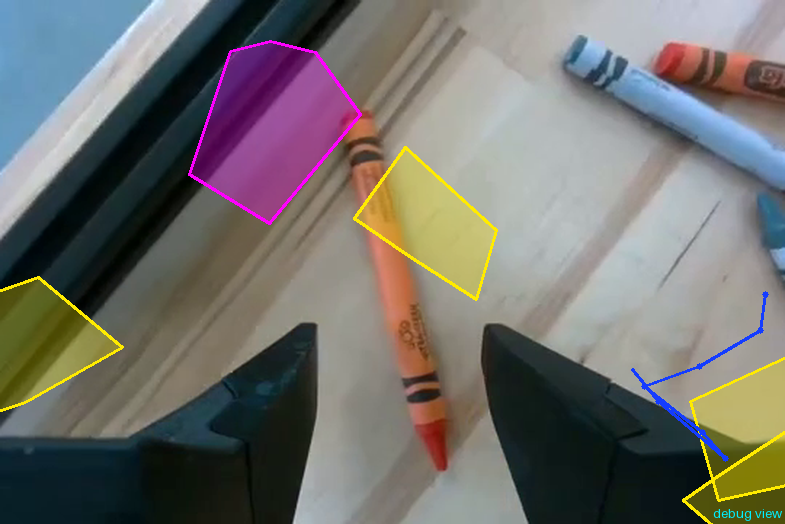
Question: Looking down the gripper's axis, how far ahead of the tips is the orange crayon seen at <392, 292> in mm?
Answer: The orange crayon seen at <392, 292> is 9 mm ahead.

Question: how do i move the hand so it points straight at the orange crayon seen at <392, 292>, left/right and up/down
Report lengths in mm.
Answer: Correction is 3 mm left and 10 mm up.

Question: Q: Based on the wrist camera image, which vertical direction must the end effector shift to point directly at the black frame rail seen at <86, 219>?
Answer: Go up to aim at the black frame rail seen at <86, 219>.

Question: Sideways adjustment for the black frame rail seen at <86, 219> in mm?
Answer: Best guess: 69 mm left.

